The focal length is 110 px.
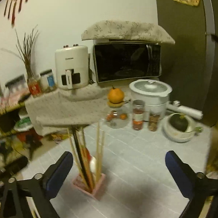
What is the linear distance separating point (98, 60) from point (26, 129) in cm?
76.9

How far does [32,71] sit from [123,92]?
87.4 cm

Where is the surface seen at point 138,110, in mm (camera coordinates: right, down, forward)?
(133, 8, 509)

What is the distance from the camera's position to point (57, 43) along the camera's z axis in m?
0.783

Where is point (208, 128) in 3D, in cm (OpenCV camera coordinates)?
(61.1, 10.1, 48.2)

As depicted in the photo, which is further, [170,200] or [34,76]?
[34,76]

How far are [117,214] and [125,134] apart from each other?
0.370m

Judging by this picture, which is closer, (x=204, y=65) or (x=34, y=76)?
(x=204, y=65)

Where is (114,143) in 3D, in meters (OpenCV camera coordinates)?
(0.024, 0.161, 0.501)

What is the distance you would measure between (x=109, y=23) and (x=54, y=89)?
56.6 centimetres

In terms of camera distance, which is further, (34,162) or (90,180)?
(34,162)

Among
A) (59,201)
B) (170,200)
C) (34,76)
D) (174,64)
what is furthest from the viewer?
(174,64)

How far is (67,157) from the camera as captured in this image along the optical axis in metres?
0.096

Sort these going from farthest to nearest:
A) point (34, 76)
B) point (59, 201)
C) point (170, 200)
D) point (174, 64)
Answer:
point (174, 64) → point (34, 76) → point (59, 201) → point (170, 200)

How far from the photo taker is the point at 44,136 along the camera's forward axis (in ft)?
3.150

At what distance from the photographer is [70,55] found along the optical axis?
0.628m

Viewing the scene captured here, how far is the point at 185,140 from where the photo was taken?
1.378ft

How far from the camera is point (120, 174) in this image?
1.208 feet

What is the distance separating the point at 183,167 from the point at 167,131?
18.15 inches

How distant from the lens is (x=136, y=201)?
0.881 feet

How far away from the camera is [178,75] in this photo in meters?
0.744

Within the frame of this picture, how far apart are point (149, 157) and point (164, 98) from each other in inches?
11.71

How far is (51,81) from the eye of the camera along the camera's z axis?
2.324ft
